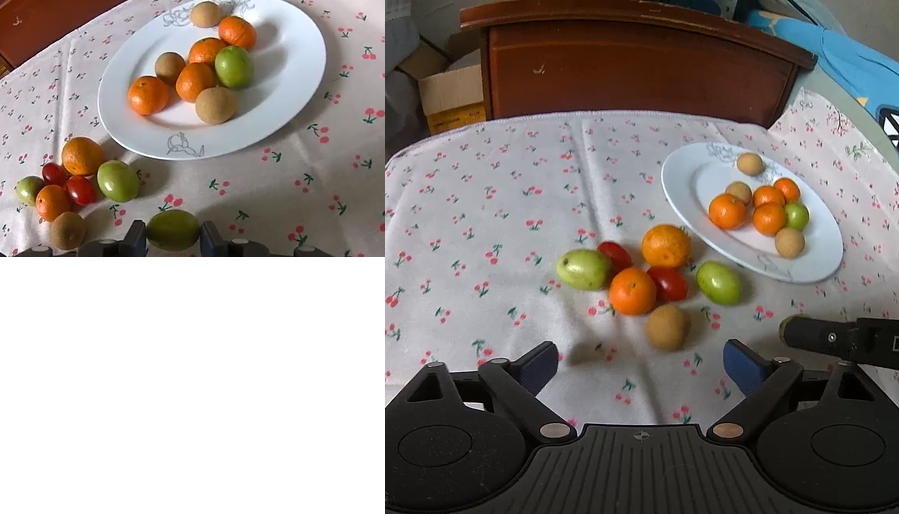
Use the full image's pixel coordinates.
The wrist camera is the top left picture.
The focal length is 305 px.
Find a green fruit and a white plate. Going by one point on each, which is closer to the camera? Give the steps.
Green fruit: at (173, 230), depth ≈ 13.9 cm
White plate: at (290, 111), depth ≈ 19.1 cm
Comparison: 13.9 < 19.1
Closer to the camera: green fruit
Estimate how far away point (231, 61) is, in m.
0.211
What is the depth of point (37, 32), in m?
0.393
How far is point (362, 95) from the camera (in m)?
0.186
